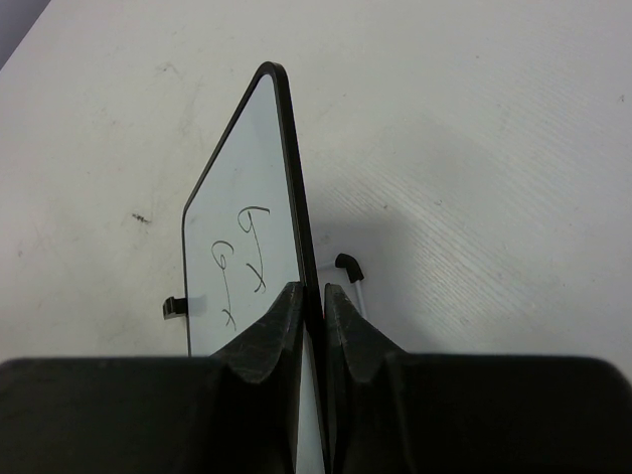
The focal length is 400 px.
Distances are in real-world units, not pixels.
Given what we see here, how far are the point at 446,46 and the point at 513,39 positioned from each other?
4.7 cm

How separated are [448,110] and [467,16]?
7.9cm

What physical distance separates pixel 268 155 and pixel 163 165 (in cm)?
26.0

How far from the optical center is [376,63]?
0.325m

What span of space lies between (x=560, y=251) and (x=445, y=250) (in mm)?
69

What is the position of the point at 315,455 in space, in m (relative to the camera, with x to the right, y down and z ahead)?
(0.000, 0.075, 0.136)

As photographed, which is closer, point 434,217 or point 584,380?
point 584,380

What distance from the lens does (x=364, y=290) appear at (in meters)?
0.289

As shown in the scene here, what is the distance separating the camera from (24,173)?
496 millimetres

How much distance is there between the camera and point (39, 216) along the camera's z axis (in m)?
0.464

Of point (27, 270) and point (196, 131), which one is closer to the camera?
point (196, 131)

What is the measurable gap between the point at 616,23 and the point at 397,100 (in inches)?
5.81

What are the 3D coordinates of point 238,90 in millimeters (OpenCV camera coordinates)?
(-75, -141, 380)

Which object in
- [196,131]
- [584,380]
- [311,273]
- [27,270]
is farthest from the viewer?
[27,270]

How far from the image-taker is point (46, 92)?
513mm

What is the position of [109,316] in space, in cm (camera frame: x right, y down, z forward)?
(-20.3, 7.8, 38.6)

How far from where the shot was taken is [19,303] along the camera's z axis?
44.5 cm

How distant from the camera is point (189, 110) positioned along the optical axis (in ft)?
1.314

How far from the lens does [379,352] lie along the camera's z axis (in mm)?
81

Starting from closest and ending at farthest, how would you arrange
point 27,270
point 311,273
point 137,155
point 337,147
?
point 311,273 → point 337,147 → point 137,155 → point 27,270

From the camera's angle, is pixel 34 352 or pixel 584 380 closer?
pixel 584 380

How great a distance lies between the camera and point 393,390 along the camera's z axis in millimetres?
32

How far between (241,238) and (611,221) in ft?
0.720
